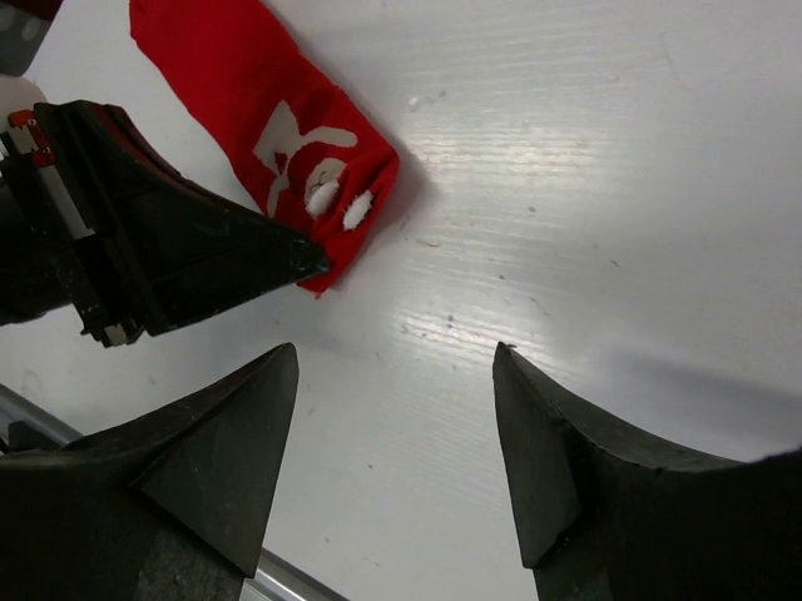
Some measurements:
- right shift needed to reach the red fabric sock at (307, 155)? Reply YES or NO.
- NO.
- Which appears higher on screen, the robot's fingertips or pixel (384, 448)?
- The robot's fingertips.
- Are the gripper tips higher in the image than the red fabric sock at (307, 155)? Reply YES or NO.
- NO.
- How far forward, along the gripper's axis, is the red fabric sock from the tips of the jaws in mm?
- Roughly 133 mm.
